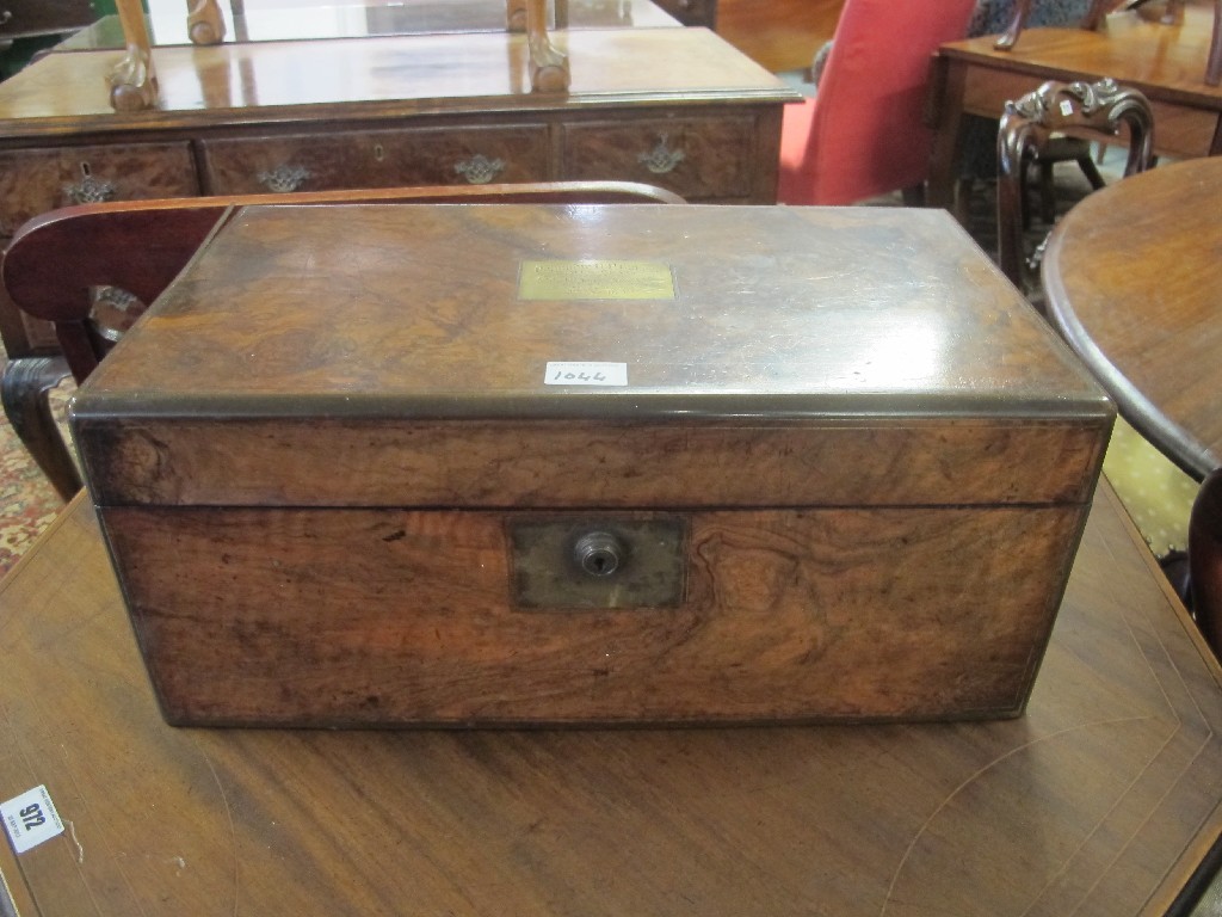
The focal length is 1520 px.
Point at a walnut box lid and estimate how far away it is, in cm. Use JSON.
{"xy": [594, 358], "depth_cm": 73.3}
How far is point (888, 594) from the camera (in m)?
0.748
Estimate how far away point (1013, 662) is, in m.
0.772
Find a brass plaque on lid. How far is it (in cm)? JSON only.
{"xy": [596, 281], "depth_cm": 82.1}
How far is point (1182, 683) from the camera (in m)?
0.812
